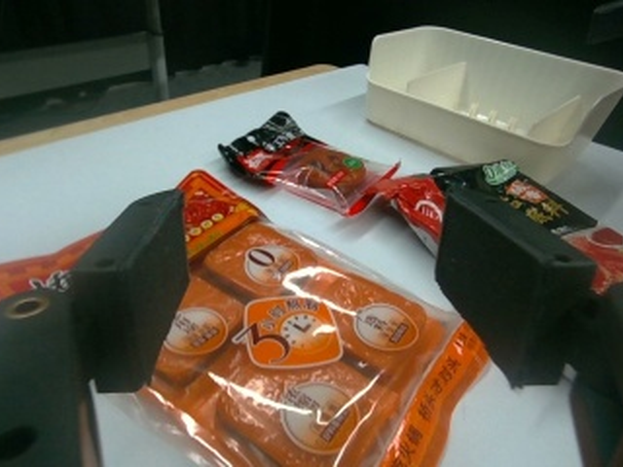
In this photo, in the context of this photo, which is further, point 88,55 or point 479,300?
point 88,55

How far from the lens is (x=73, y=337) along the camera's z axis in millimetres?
62

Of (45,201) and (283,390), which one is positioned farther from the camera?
(45,201)

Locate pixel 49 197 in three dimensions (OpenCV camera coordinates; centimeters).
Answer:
(-21.4, -2.9, 33.2)

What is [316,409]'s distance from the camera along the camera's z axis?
0.190 m

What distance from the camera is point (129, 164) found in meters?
0.386

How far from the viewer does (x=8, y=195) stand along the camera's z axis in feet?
1.081

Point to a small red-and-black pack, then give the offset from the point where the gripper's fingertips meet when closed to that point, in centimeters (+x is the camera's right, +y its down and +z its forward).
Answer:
(310,162), offset (0.0, -5.9, 27.2)

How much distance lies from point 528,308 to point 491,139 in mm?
371

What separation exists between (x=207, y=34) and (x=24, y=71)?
48.11 inches

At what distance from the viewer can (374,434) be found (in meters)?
0.191

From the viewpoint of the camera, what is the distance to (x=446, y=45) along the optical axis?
53.5 centimetres

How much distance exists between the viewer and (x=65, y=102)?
1.962 meters

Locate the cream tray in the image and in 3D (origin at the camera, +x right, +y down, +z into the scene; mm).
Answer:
(499, 88), at (221, -171, 510)

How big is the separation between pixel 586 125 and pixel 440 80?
6.60 inches

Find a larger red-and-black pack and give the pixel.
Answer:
[536,209]

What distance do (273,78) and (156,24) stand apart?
4.376 feet

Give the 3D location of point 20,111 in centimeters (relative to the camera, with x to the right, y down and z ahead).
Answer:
(-131.7, -55.1, 182.9)

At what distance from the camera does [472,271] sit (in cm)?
9.4

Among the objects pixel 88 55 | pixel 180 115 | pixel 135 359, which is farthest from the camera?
pixel 88 55
